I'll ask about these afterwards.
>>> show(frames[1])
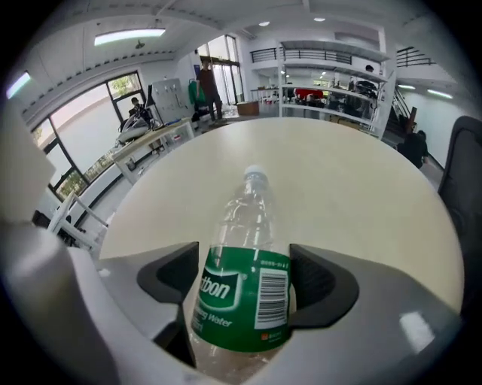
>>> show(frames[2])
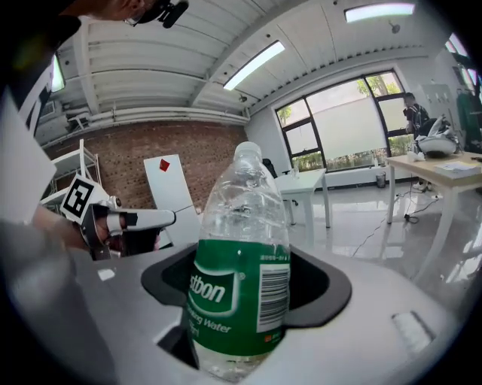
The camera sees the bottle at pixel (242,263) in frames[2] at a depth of 0.07m.
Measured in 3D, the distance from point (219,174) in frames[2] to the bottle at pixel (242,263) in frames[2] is 2.77m.
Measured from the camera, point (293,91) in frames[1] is 4.44m away.
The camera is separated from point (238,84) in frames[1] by 5.08m.
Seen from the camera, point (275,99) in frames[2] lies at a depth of 2.50m.
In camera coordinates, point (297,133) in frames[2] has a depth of 2.77m.
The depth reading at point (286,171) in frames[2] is 2.47m.
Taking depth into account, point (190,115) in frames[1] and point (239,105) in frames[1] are 1.81m apart.
